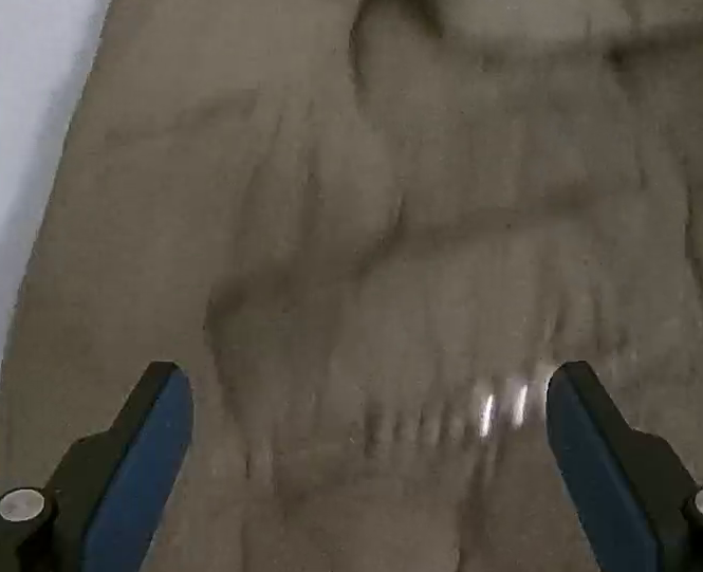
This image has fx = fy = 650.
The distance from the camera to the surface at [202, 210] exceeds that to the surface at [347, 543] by 0.026m.
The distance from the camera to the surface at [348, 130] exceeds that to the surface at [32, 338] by 0.027m.
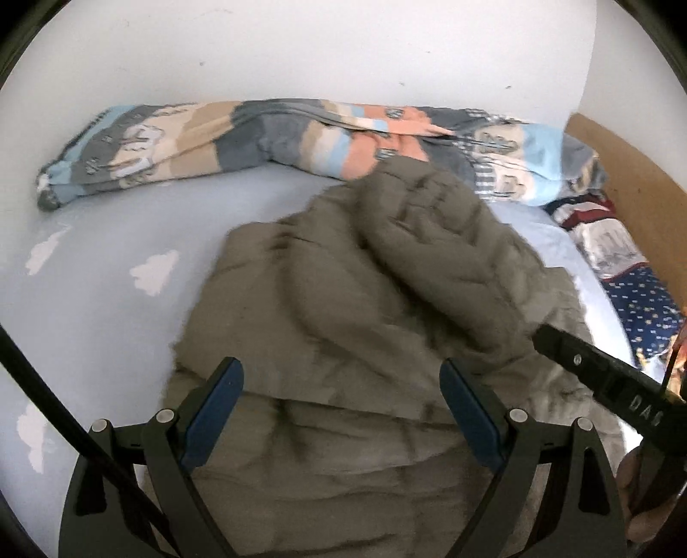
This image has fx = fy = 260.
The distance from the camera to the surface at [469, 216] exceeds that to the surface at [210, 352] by 0.037m.
